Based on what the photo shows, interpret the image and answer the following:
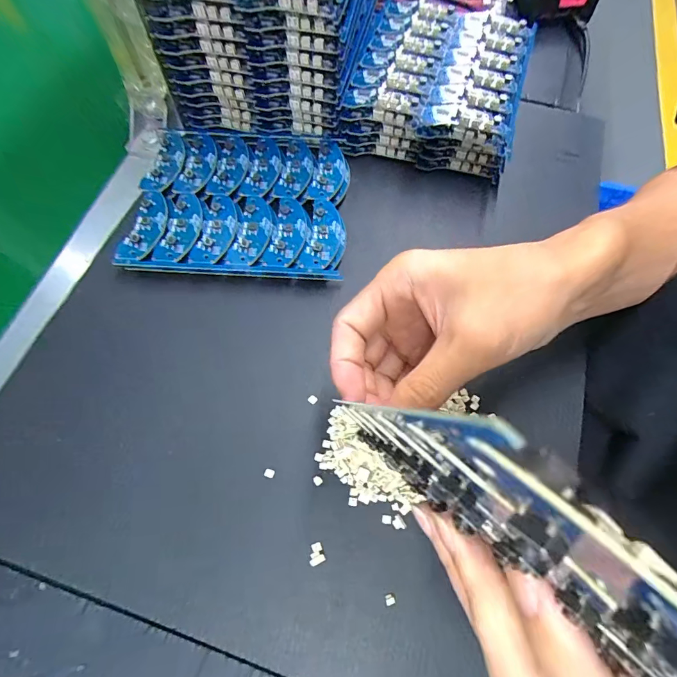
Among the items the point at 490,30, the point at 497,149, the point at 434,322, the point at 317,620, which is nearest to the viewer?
the point at 434,322

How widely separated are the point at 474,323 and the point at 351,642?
176mm

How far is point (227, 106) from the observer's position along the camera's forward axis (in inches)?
13.67

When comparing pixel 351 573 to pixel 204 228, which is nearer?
pixel 351 573

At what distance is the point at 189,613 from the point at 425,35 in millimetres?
464

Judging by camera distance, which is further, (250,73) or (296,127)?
(296,127)

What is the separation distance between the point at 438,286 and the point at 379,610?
17.3cm

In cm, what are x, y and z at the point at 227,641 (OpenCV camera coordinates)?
(-5.7, 15.8, 20.7)

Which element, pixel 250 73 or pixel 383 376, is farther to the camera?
pixel 250 73

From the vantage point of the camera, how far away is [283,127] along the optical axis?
0.348 metres

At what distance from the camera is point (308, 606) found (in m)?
0.213

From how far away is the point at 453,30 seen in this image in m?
0.358

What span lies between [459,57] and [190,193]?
254 millimetres

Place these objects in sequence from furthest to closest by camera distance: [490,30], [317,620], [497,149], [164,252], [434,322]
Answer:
[490,30] > [497,149] > [164,252] > [317,620] > [434,322]

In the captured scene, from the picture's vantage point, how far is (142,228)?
0.299 m

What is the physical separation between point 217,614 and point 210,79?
0.368m

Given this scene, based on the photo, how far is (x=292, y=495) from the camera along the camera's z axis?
0.238 meters

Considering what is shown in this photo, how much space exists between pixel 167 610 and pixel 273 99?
354 millimetres

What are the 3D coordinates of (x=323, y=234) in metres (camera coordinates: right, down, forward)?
(-0.011, -0.077, 0.300)

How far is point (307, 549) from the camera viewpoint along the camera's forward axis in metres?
0.225

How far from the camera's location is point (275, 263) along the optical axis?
29.1 cm

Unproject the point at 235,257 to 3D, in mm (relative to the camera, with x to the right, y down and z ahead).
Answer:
(-74, -58, 291)

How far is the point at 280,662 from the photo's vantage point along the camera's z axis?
204mm
